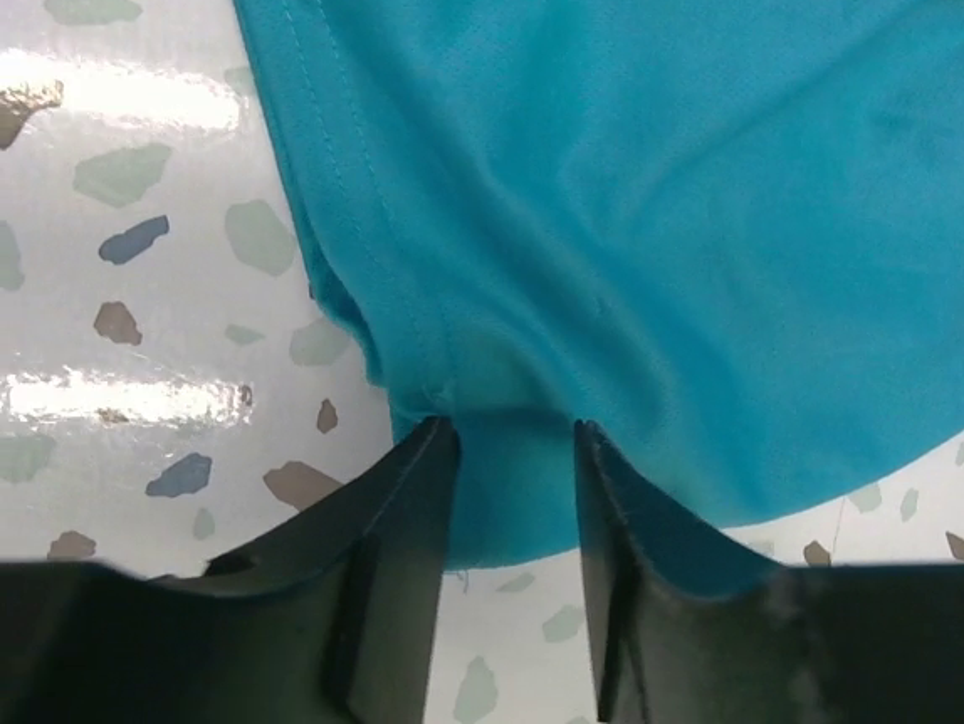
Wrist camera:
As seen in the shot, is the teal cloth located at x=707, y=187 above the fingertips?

yes

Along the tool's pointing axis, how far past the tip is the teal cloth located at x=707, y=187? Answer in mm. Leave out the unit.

65

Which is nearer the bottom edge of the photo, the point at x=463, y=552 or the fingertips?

the point at x=463, y=552

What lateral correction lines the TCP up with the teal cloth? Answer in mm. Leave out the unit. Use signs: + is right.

+52

